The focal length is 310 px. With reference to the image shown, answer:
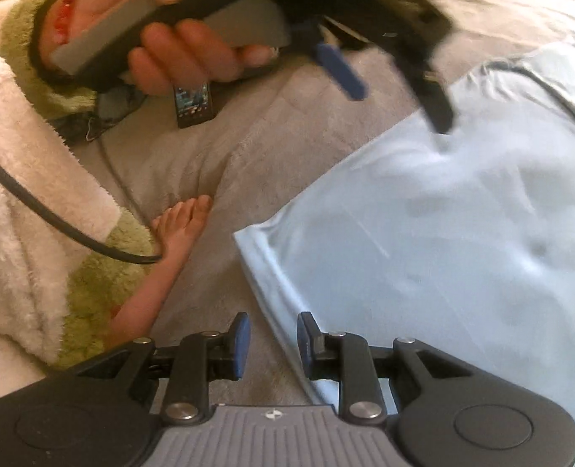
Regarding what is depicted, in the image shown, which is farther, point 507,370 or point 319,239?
point 319,239

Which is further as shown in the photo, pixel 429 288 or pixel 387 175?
pixel 387 175

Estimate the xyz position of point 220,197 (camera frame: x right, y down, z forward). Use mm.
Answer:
(-64, -35, 295)

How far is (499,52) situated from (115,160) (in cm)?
57.8

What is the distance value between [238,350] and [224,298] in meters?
0.141

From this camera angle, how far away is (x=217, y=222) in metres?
0.279

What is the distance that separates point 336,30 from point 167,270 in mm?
386

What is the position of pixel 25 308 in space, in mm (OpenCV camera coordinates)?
(-180, 50, 156)

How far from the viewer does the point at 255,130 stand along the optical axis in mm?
327

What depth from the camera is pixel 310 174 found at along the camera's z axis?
0.258 m

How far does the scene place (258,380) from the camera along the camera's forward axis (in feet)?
0.590

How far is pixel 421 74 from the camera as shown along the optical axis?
0.125 metres

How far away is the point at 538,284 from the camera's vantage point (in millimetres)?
135

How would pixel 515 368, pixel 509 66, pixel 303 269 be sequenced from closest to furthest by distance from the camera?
pixel 515 368 → pixel 303 269 → pixel 509 66

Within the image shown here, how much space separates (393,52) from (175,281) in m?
0.252

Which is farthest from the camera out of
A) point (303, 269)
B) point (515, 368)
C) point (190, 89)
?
point (303, 269)

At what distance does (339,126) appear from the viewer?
0.914ft

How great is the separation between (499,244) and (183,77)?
8.12 inches

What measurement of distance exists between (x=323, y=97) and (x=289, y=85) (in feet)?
0.230

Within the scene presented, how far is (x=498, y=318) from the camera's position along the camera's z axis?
138mm

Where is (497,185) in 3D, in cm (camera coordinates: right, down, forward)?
(14.5, -3.5, 18.0)

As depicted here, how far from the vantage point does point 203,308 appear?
233 mm

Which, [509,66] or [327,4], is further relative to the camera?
[509,66]
